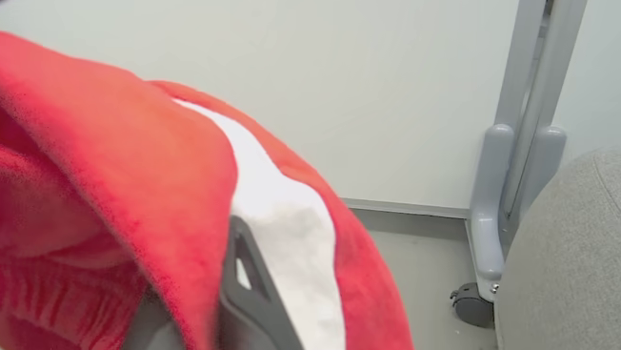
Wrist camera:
**The surface at column 430, row 190 further away than the surface at column 538, row 337? Answer yes or no.**
Yes.

**depth from camera for the surface at column 559, row 71
[cm]**
75.1 cm.

**Compute the depth of the surface at column 602, row 185 in camera coordinates. [cm]**
47.7 cm.

**What's the spatial distance between the surface at column 403, row 195 and the surface at column 374, row 175, in cm?**
6.3 cm.

**From this vantage point, how far off is the surface at column 403, row 195, in cm?**
88.3 cm.

**What is the depth value of the surface at column 417, row 93, in cm?**
79.2 cm.

**Along the viewing direction, how far away is the surface at column 374, row 175, in cm?**
87.1 cm.

